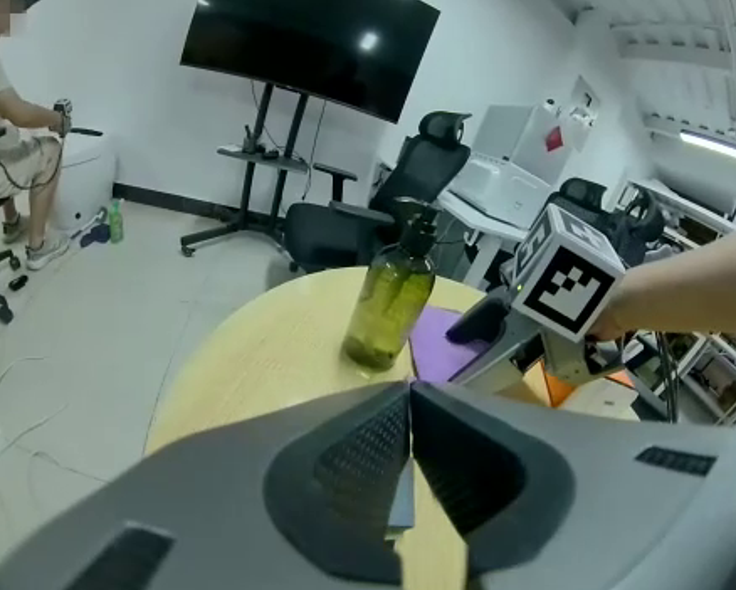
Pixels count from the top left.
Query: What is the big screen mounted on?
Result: A black wheeled stand
Query: Taking depth into account, what's the distance between the point at (496,135) and the large dark screen at (308,29), in feet?
Result: Approximately 7.0 ft
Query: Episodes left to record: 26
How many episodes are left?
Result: There are 26 episodes left to record.
Query: 8 ft: is the large dark screen at (308,29) farther than that from the camera?
Result: No
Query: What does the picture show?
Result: A gripper's view of a round wooden table in a room with office chairs, a large screen on a stand and a person seated at the left.
Query: Is the point at (464,177) nearer the camera than the point at (224,116), or is it the reverse?
Result: The point at (464,177)
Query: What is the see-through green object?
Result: A pump bottle
